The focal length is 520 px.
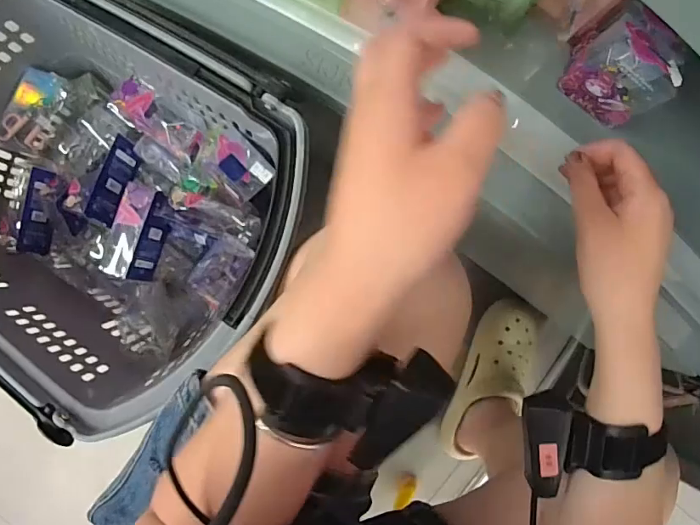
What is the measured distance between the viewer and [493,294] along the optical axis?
844 mm

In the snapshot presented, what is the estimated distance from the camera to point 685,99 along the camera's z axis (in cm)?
46.2

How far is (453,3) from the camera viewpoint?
441mm

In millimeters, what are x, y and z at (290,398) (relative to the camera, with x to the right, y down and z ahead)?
(-27, 63, 235)

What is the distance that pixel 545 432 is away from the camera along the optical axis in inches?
12.15

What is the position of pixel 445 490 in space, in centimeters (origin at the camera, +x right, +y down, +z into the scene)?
(17.8, 39.4, 84.5)

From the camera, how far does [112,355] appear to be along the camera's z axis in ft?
1.766

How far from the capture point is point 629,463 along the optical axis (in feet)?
0.901

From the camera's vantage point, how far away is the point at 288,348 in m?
0.233

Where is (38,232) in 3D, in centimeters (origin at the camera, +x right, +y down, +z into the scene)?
(-39.7, -4.2, 58.5)

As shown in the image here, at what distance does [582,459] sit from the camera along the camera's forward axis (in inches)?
11.92

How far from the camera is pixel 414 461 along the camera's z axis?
0.824 metres
